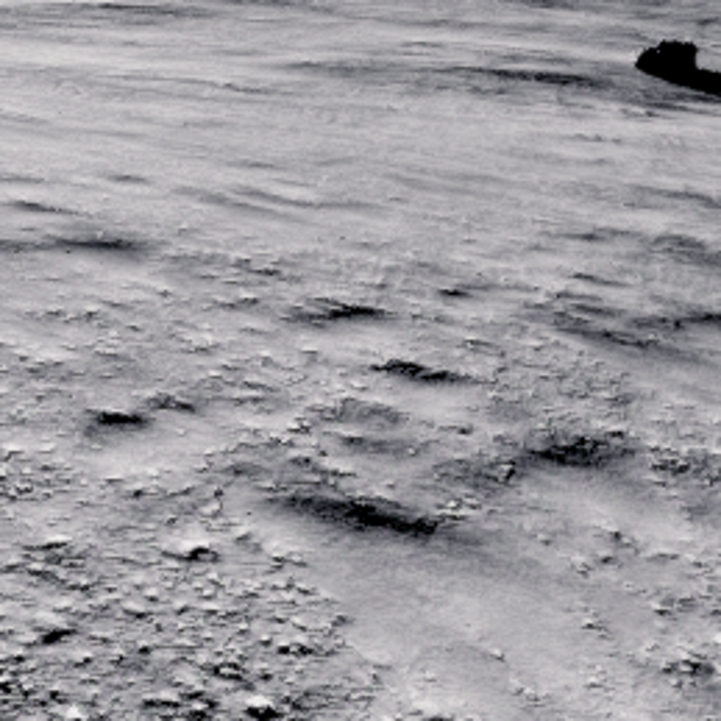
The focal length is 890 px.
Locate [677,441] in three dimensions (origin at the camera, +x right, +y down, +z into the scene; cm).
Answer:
(208, 47, 635)

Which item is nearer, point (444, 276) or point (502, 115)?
point (444, 276)

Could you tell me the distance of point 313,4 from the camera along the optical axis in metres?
46.5

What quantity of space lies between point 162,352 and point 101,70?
18.2 m

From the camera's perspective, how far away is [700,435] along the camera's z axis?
6527 mm

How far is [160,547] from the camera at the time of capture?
3916mm

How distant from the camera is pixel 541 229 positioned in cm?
1163

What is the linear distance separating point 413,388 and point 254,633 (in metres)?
2.76

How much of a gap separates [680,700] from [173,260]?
497cm

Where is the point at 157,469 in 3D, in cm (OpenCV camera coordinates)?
(-101, 50, 445)

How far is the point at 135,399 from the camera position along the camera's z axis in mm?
5038

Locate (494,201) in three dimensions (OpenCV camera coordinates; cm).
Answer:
(187, -233, 1272)

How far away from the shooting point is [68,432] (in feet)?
14.9

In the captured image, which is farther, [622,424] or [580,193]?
[580,193]

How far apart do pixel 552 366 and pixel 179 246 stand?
3.33 metres

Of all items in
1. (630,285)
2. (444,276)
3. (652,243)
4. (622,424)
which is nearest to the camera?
(622,424)

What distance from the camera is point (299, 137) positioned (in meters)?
15.2

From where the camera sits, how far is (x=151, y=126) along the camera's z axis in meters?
13.8

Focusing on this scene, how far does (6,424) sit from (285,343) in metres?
2.28

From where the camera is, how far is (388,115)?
19250 millimetres

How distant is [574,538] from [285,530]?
1573 millimetres

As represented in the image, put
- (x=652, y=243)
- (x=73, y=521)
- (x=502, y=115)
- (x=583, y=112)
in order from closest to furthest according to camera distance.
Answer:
(x=73, y=521) → (x=652, y=243) → (x=502, y=115) → (x=583, y=112)

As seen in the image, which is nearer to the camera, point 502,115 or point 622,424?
point 622,424
